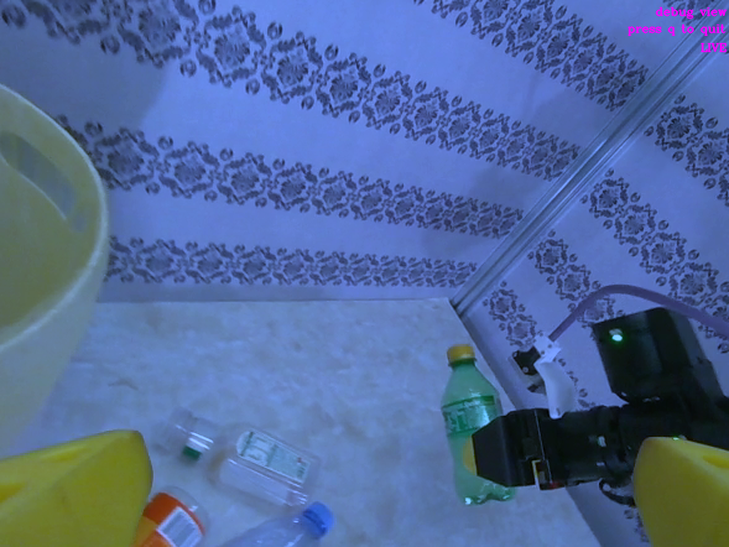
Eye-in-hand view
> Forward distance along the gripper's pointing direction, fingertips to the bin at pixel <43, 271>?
24 cm or so.
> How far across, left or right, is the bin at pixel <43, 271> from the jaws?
Close to 25 cm to the left.
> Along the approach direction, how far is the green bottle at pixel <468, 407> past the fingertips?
31 cm.
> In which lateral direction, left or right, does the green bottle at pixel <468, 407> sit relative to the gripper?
Right.
